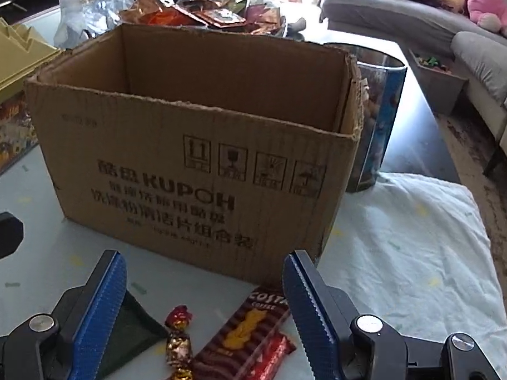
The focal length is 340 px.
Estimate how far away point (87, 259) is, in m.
0.28
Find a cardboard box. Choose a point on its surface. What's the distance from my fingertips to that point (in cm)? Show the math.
Where the fingertips would meet: pixel (207, 258), depth ≈ 12.9 cm
Cardboard box: pixel (204, 149), depth ≈ 19.2 cm
Forward = object depth - fingertip depth = 19.2 - 12.9 = 6.3 cm
Right of the fingertips ≈ -0.1 cm
Down from the fingertips ≈ -4.5 cm
Straight-line distance = sqrt(forward^2 + right^2 + down^2) = sqrt(6.3^2 + (-0.1)^2 + (-4.5)^2) = 7.7 cm
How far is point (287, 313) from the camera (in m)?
0.21
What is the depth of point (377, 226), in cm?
29.9
